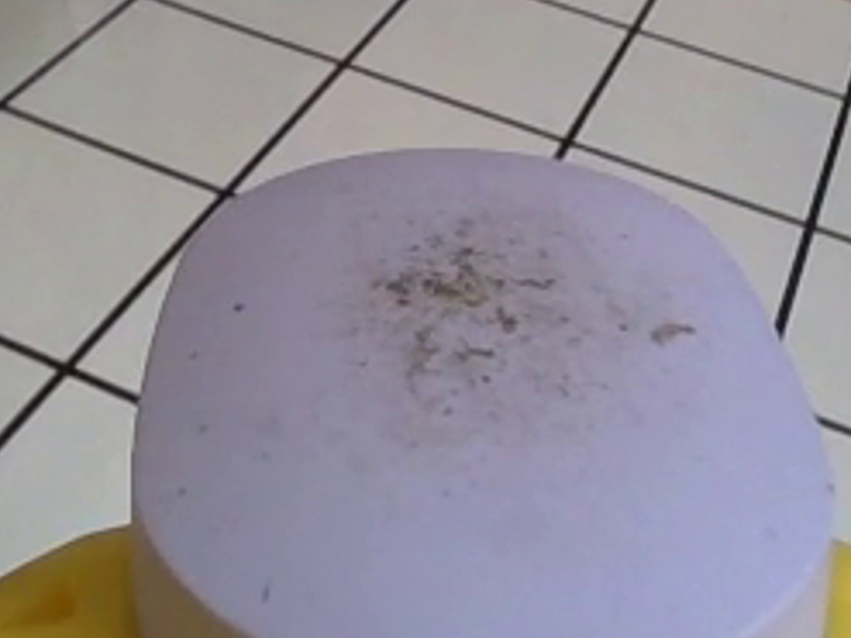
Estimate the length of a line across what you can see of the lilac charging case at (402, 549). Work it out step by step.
True size ~ 3.4 cm
Opposite edges: (136, 552), (829, 545)
Size in pixels = sqrt((829 - 136)**2 + (552 - 545)**2) = 693 px
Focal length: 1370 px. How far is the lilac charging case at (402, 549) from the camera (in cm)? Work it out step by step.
Depth = focal length * true size / size in pixels = 1370 * 3.4 / 693 = 6.7 cm
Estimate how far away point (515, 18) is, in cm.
62.3
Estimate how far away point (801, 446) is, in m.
0.072
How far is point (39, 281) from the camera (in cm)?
45.1
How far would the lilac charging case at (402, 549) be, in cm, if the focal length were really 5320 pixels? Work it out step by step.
Depth = focal length * true size / size in pixels = 5320 * 3.4 / 693 = 26.1 cm
